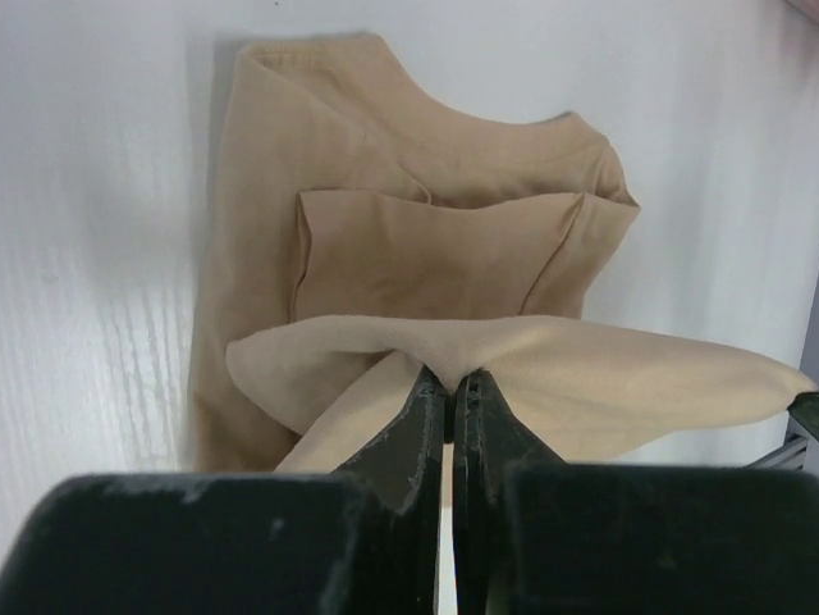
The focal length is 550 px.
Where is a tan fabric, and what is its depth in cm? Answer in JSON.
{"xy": [605, 385], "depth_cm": 19.1}
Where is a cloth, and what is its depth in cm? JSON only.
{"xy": [361, 167], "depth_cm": 28.7}
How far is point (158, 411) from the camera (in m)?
0.26
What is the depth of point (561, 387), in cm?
17.7
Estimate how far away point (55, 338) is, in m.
0.23
